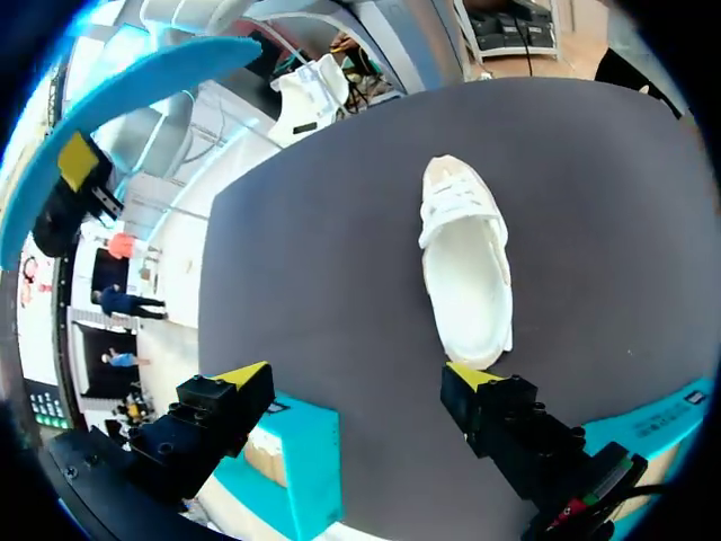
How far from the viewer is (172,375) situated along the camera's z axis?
305.7 cm

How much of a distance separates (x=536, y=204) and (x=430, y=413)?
0.345 meters

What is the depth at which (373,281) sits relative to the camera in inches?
15.23

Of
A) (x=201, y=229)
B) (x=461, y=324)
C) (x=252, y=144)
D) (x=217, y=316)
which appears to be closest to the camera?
(x=461, y=324)

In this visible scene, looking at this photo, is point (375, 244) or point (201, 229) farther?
point (201, 229)

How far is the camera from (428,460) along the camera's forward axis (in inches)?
11.12

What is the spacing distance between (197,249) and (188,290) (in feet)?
1.953

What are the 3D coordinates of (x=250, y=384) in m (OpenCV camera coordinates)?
(-0.043, 0.043, 0.081)

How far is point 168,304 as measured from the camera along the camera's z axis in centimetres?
327.6

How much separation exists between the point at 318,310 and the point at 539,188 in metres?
0.433

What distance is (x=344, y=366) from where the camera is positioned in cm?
39.1

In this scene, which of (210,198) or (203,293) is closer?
(203,293)

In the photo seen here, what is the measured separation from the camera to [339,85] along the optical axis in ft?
3.447

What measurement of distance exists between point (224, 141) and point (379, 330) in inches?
156.98

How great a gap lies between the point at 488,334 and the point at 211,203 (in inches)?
142.81

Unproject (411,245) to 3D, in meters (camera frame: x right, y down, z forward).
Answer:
(0.083, -0.048, 0.362)

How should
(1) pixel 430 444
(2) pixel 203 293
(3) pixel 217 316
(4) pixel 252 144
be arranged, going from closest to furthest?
(1) pixel 430 444 → (3) pixel 217 316 → (2) pixel 203 293 → (4) pixel 252 144

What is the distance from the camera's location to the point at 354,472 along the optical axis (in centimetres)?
34.0

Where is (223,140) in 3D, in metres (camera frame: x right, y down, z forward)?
(-2.113, -2.136, 2.864)

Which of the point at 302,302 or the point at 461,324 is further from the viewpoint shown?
the point at 302,302

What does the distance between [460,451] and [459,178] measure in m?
0.382

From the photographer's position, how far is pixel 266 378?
95 mm

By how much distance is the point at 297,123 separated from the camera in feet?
4.139
